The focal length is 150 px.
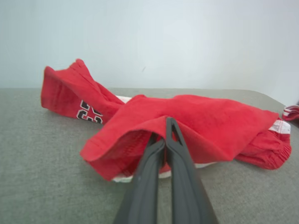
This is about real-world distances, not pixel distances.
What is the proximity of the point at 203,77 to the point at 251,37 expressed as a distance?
9.52 inches

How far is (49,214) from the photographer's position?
0.345 feet

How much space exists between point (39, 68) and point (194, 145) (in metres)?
0.425

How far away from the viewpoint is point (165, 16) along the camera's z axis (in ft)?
1.377

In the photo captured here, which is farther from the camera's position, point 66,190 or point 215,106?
point 215,106

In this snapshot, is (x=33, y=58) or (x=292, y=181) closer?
(x=292, y=181)

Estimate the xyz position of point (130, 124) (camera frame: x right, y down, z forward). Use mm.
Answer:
(-17, 10, 132)

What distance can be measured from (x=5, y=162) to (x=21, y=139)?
0.102 ft

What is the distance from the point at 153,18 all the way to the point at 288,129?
40.5 centimetres

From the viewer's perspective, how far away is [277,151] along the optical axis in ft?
0.527

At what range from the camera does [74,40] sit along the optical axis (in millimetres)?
381

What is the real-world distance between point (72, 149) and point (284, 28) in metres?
0.871

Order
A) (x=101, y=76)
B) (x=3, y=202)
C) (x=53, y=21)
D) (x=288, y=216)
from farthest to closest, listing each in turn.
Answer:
(x=101, y=76)
(x=53, y=21)
(x=288, y=216)
(x=3, y=202)

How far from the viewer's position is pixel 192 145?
0.120 metres

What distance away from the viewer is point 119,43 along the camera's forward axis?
1.367 ft

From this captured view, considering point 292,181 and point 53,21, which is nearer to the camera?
point 292,181

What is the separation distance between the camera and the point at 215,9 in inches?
17.88

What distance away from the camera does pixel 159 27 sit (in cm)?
42.9

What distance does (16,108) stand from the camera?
0.202 m

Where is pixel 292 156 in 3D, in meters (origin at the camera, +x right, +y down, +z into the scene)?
(0.232, 0.072, 0.213)

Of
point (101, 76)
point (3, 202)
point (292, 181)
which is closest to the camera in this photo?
point (3, 202)

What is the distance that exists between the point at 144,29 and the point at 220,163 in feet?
1.290

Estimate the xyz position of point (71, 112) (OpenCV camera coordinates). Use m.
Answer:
(-0.096, 0.001, 0.192)
